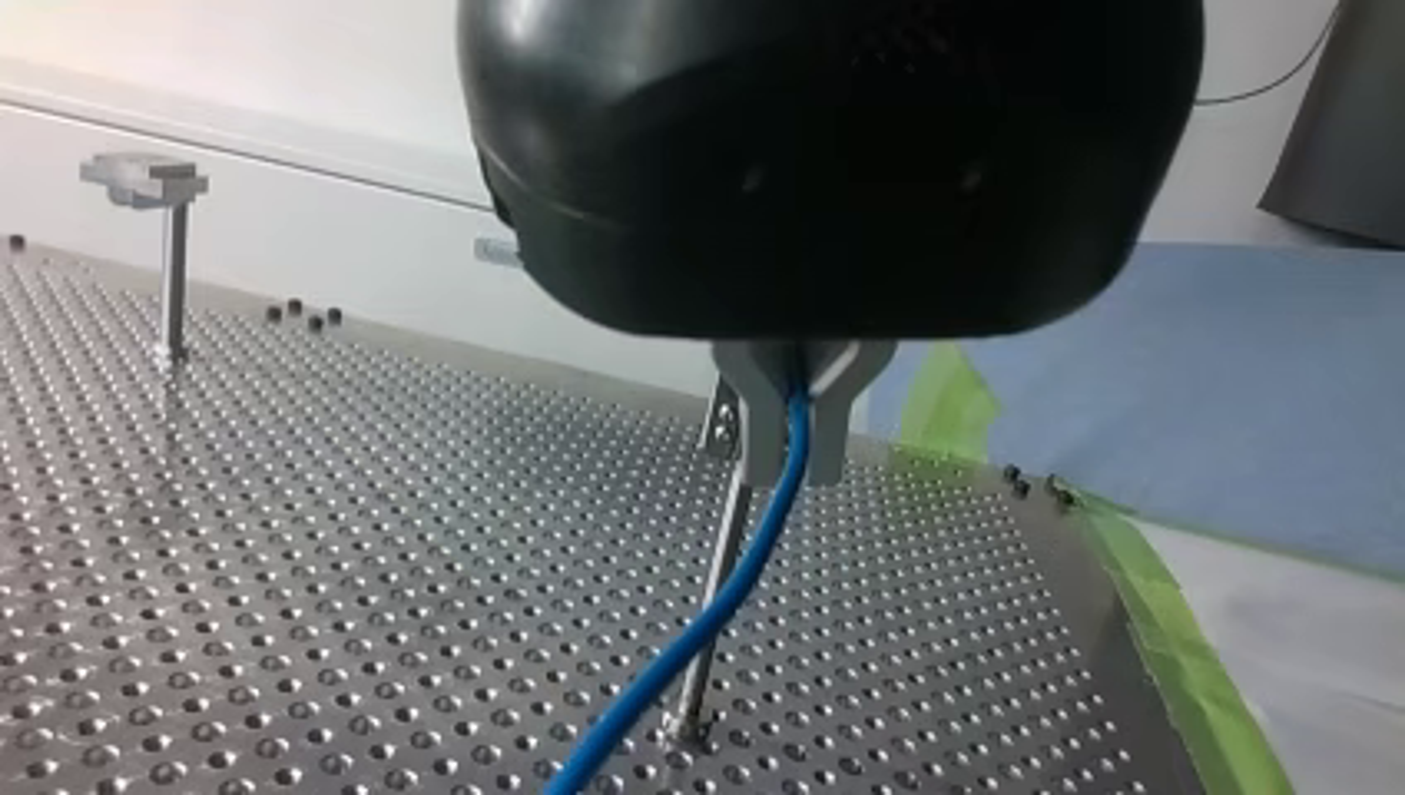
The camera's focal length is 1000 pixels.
Input: If the camera pans right, does the green tape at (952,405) leave the frame later or earlier than whatever is at the centre right now?
Output: later
Input: After a left-right mirror of this image, would the green tape sit in the left or right half?
Output: left
